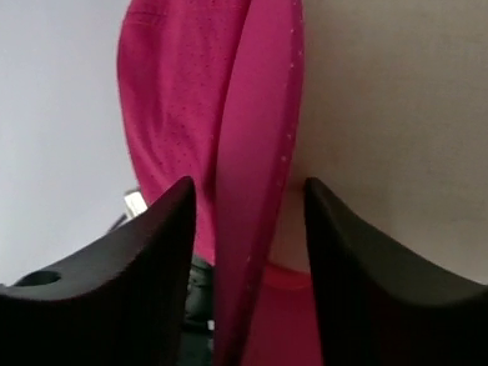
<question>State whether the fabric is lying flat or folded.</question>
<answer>The fabric is folded.</answer>
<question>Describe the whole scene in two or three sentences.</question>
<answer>A bright pink piece of fabric runs down the middle of the view, passing between two dark gripper fingers. A plain beige surface lies to the right, and a pale, blurry area is to the left. Some dark, unclear shapes show near the bottom left.</answer>
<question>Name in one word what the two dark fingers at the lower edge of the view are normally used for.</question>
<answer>Gripping</answer>
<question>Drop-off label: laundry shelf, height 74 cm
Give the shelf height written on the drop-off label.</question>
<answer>74 cm</answer>
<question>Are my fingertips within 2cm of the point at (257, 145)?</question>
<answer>no</answer>
